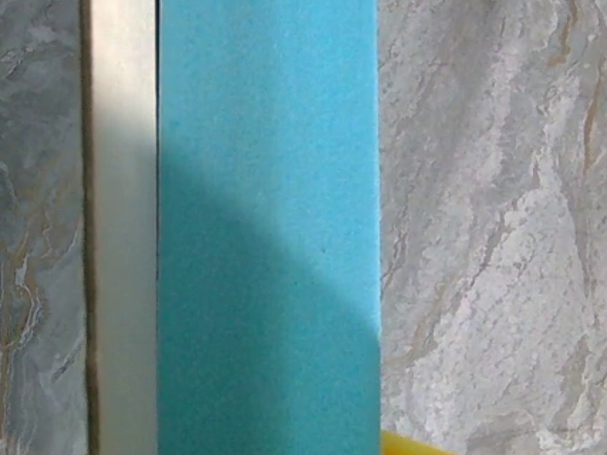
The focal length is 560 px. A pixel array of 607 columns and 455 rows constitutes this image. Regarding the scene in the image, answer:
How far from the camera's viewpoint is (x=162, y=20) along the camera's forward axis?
0.204ft

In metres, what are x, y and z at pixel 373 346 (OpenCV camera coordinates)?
(0.008, 0.014, 0.068)

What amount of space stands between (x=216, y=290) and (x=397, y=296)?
151 millimetres

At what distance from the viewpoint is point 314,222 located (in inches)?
2.60

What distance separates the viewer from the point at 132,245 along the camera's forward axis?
0.192ft

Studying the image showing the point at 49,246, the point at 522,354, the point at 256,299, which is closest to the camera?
the point at 256,299

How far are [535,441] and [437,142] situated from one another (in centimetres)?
11.7

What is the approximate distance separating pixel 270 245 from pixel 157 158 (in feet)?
0.05

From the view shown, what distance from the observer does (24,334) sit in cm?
18.8

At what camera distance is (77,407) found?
190mm

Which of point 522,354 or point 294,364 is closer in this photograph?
point 294,364

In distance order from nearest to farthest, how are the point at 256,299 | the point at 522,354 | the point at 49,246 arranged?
1. the point at 256,299
2. the point at 49,246
3. the point at 522,354

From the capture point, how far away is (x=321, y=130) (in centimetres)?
6.7

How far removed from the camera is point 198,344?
6.2 centimetres

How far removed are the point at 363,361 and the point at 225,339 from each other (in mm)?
17

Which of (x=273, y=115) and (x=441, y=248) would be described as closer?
(x=273, y=115)

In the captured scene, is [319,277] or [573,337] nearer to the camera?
[319,277]

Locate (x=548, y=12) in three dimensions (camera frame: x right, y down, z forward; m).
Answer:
(0.089, -0.079, 0.216)

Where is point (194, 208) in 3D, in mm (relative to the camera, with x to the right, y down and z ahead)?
(-12, -2, 62)

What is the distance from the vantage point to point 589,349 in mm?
215

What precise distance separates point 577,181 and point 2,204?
0.687 feet

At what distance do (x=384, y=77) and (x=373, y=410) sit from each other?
16.1 cm

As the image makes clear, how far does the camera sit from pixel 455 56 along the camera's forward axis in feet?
0.69
